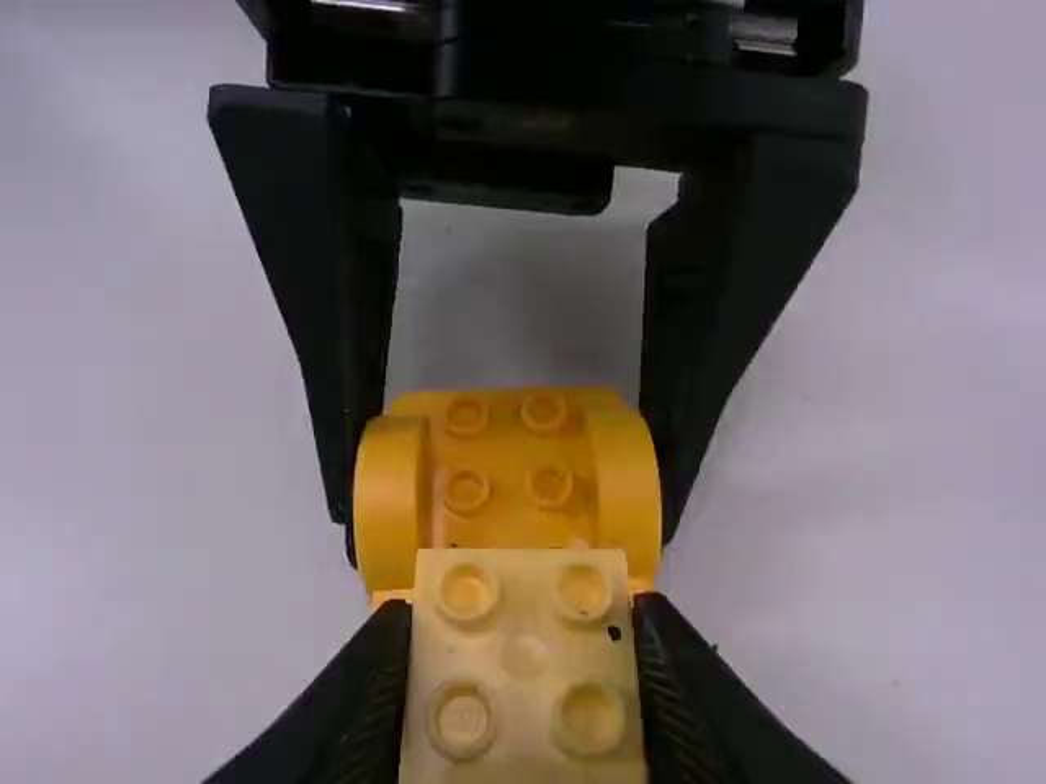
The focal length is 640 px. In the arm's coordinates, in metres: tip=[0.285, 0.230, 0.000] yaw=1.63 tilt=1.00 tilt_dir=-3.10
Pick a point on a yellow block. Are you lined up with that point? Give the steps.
Yellow block: at (520, 686)
Going straight down, the gripper lands at: (529, 634)
Offset right in the picture ≈ -0.001 m
Offset up in the picture ≈ -0.008 m
Picture right, in the arm's axes = (cos(yaw), sin(yaw)) = (cos(1.63), sin(1.63)) = (-0.059, 0.998)
Picture up, in the arm's axes = (-sin(yaw), cos(yaw)) = (-0.998, -0.059)
Move = offset right × picture right + offset up × picture up = -0.001 × (-0.059, 0.998) + (-0.008) × (-0.998, -0.059) = (0.008, -0.001) m
New position = tip + move = (0.285, 0.230) + (0.008, -0.001) = (0.293, 0.229) m
Length of the move = √(0.008² + (-0.001)²) = 0.008 m
Lined up (within 0.02 m)? 0.008 < 0.02, so yes
